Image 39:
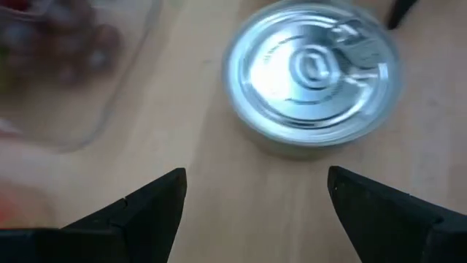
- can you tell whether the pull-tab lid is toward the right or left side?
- Right
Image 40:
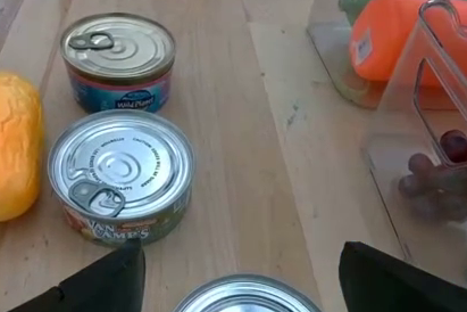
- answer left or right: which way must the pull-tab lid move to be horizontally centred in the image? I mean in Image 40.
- Right
